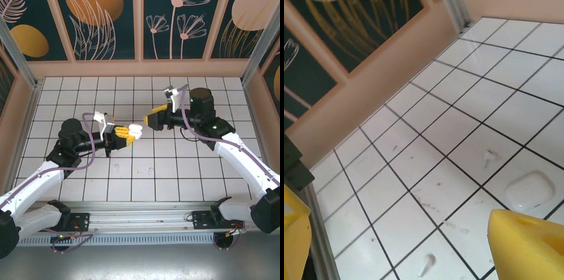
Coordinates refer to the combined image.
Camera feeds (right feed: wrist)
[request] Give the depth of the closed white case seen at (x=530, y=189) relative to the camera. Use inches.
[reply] 14.4 in.
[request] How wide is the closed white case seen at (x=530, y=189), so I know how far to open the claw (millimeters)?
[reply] Roughly 68 mm.
